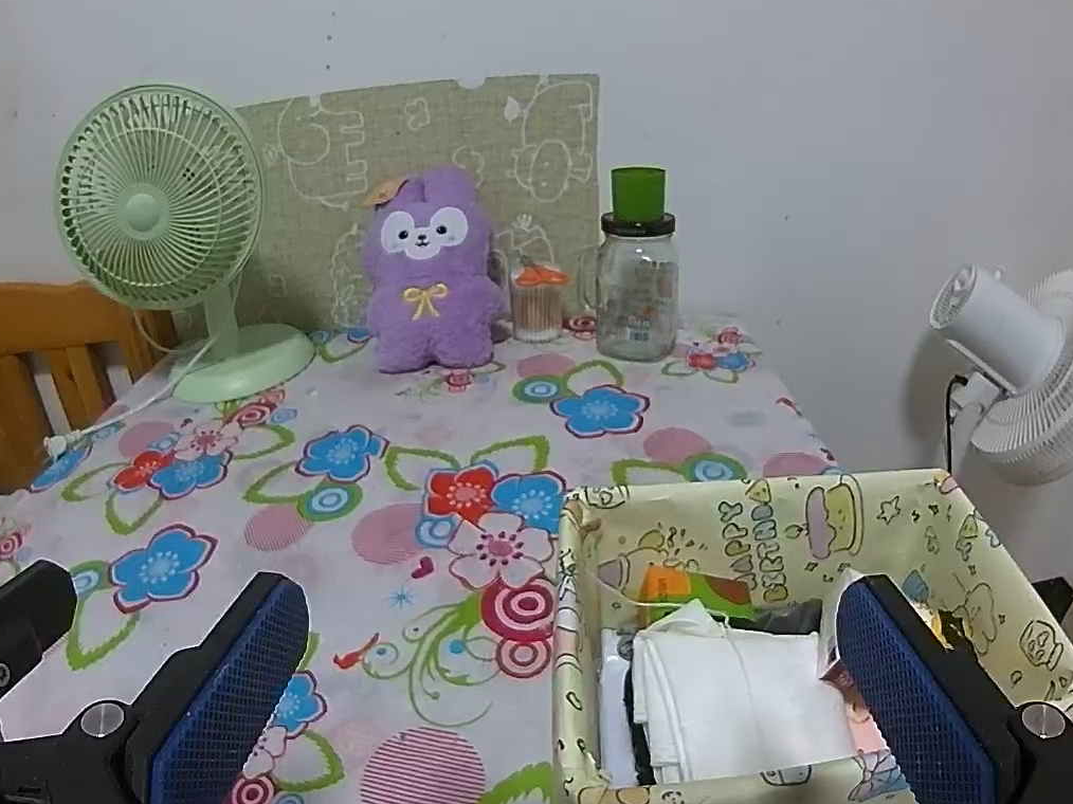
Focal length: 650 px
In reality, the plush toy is 5 inches wide.
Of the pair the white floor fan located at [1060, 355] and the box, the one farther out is the white floor fan.
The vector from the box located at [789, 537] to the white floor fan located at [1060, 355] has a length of 22 inches.
